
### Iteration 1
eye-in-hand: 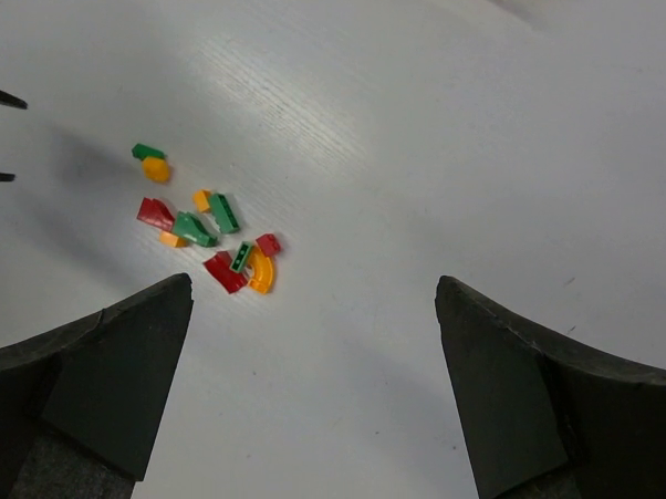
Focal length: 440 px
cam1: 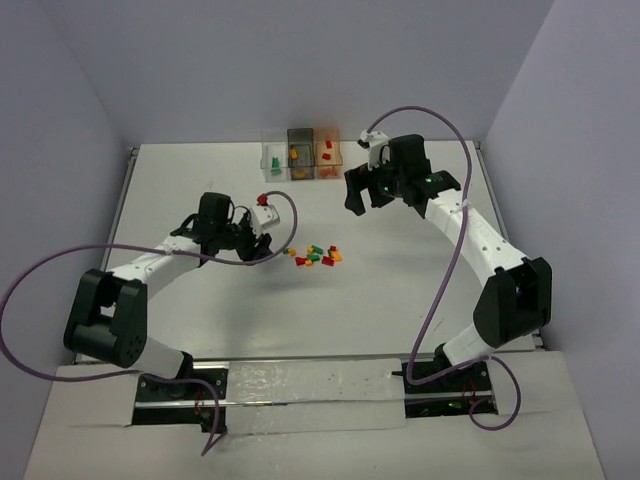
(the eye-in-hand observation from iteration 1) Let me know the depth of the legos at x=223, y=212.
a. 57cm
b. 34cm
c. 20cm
b

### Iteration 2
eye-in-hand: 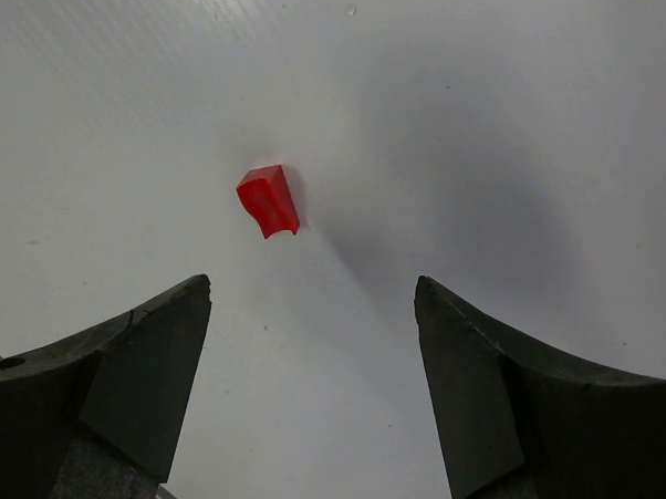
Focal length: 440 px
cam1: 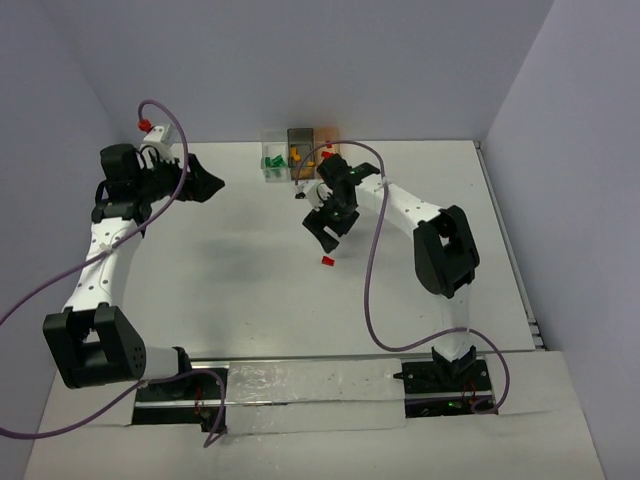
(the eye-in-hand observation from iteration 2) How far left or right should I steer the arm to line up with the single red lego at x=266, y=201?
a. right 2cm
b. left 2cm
b
